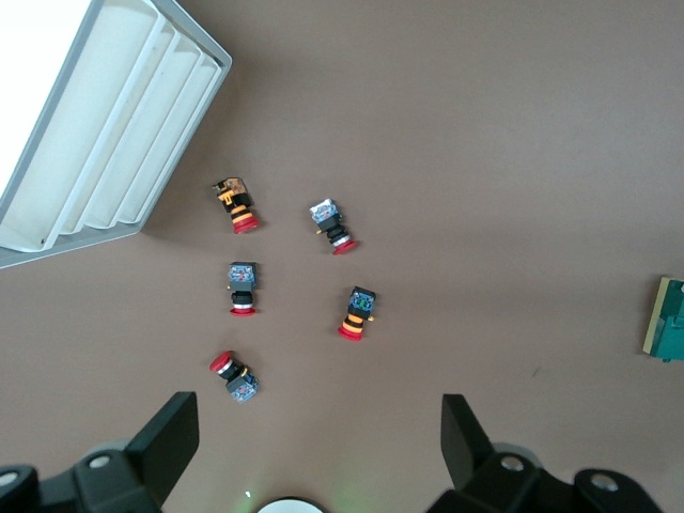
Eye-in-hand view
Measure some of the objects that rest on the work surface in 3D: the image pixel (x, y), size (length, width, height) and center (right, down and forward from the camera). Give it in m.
- small toy figure: [232, 192]; [0.076, 0.036, 0.036]; [-0.147, -0.073, 0.592] m
- small toy figure: [325, 214]; [0.079, 0.036, 0.030]; [-0.012, -0.042, 0.598] m
- small toy figure: [242, 276]; [0.078, 0.038, 0.030]; [-0.147, 0.046, 0.618] m
- small toy figure: [242, 384]; [0.080, 0.039, 0.029]; [-0.165, 0.186, 0.645] m

